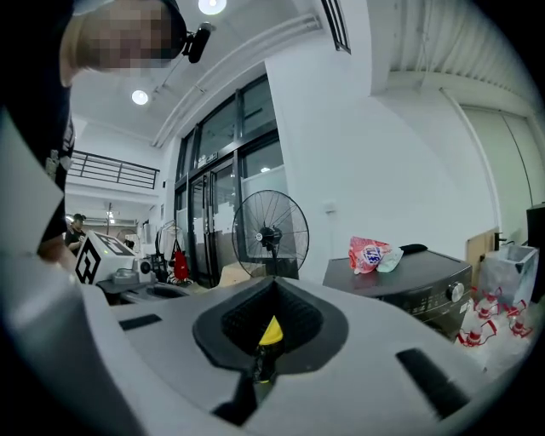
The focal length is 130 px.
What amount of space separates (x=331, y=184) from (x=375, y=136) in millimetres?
678

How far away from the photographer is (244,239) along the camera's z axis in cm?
172.0

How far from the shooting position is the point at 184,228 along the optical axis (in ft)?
9.196

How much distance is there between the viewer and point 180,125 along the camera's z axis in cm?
310.6

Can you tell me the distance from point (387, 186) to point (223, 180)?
2.449 metres

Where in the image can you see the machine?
[418, 284]

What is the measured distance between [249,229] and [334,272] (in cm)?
126.4

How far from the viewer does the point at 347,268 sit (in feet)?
1.921

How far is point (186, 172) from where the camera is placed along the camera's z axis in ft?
10.216

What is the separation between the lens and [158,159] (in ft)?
11.892

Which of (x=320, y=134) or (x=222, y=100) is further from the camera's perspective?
(x=222, y=100)

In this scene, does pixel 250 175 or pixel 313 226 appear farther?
pixel 250 175

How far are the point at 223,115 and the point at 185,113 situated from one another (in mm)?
1539

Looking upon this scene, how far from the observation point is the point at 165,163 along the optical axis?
10.889ft

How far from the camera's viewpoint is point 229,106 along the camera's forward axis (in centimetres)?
262.6

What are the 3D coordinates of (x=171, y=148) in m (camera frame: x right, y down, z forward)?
(-3.304, -2.175, 3.223)

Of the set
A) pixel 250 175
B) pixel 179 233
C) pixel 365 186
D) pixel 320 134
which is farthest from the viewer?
pixel 179 233

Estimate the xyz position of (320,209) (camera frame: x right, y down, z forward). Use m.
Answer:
(0.442, -0.054, 1.165)
